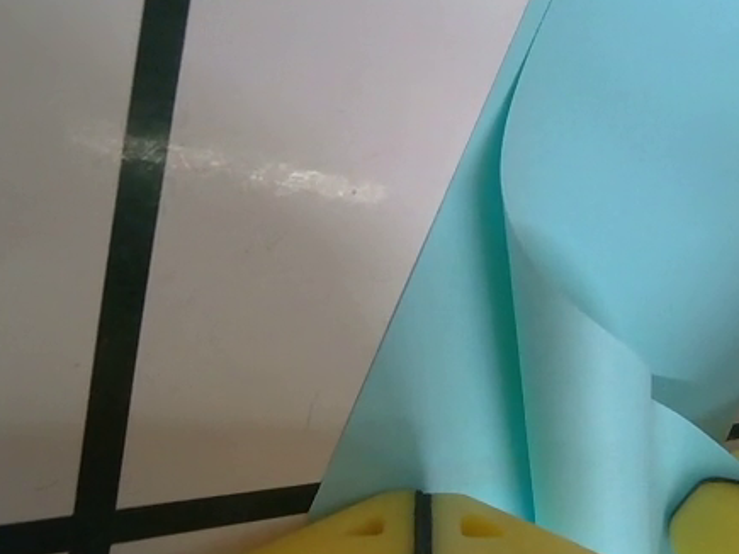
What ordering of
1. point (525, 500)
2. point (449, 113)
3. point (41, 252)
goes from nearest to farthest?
1. point (41, 252)
2. point (449, 113)
3. point (525, 500)

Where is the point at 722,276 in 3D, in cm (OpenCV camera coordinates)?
(6.9, 0.0, 12.6)

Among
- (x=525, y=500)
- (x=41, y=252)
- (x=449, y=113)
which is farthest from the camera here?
(x=525, y=500)

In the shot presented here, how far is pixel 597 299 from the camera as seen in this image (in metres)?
0.105

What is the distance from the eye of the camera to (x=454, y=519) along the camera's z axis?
81 mm

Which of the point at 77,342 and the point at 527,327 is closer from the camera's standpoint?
the point at 77,342

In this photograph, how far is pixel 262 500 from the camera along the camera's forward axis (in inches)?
3.15

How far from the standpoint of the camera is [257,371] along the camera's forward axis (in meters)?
0.075

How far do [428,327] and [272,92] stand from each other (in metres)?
0.036

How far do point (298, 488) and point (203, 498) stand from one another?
12 mm

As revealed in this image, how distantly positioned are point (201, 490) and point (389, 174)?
0.136 feet

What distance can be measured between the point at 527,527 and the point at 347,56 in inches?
2.25

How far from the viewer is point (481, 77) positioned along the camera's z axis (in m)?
0.082

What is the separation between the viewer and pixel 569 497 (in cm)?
9.5

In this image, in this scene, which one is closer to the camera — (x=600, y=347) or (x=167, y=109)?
(x=167, y=109)

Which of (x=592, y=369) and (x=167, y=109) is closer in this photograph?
(x=167, y=109)

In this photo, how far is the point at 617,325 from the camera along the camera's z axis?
0.110 metres

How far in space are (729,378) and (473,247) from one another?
84 mm

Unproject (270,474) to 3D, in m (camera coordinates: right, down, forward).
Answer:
(-0.011, 0.023, 0.080)

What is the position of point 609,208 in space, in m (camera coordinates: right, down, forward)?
(0.037, -0.011, 0.101)

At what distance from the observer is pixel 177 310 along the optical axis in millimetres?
69

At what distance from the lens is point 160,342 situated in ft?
0.225
